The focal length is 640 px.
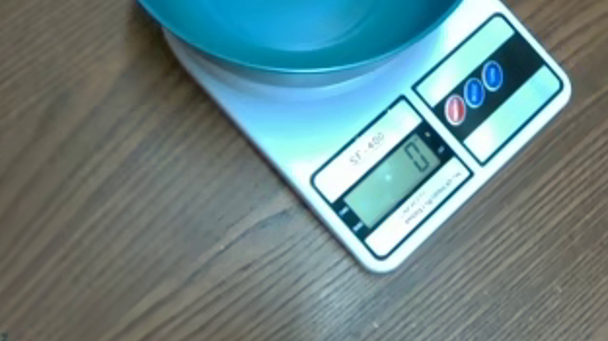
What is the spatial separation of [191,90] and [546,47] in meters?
0.20

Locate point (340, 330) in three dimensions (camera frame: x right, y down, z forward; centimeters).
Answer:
(1.8, 8.0, 32.2)

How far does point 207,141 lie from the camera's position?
341 mm

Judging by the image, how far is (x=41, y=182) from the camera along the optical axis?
0.33 metres

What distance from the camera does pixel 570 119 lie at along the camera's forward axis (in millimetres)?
350

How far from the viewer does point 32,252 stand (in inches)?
12.82

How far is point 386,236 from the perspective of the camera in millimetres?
316

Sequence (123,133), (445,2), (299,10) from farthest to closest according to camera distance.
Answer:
(123,133), (299,10), (445,2)

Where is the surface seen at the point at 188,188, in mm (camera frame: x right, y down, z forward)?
(-61, 9, 335)

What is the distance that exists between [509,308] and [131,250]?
0.645 feet

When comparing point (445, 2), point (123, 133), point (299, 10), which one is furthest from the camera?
point (123, 133)

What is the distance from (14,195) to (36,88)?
60 millimetres

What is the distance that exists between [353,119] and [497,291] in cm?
11.6

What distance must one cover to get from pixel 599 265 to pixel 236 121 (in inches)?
8.07

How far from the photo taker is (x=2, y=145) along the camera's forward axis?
13.30 inches

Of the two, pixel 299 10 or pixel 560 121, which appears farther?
pixel 560 121

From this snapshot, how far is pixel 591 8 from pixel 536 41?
0.05 metres

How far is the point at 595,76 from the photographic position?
356mm

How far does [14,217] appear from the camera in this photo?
12.97 inches

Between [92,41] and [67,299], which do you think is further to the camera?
[92,41]

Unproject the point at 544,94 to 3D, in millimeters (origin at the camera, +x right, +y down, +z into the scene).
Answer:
(129, -41, 336)

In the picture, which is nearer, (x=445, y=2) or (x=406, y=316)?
(x=445, y=2)

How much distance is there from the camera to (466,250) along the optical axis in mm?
332
